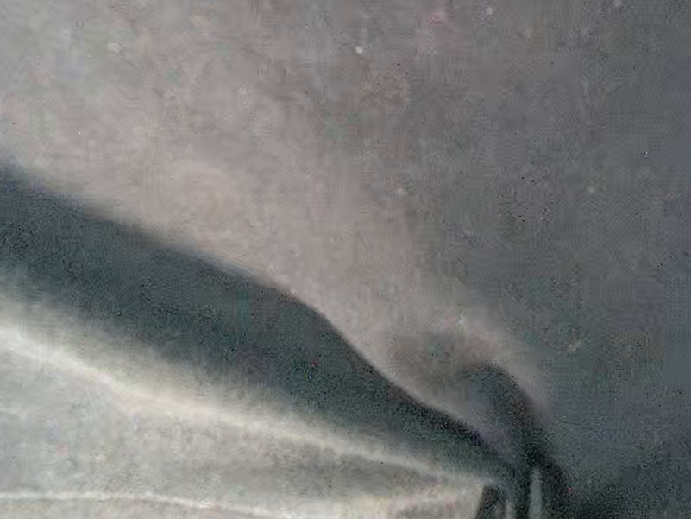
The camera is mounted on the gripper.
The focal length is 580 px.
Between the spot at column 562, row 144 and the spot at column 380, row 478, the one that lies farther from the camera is the spot at column 380, row 478.
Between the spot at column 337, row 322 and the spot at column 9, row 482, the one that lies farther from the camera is the spot at column 9, row 482.
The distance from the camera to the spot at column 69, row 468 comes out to 0.126 m.
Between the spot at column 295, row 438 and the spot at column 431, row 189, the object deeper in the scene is the spot at column 295, row 438.
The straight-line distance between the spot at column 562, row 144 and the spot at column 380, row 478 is 0.063 m.
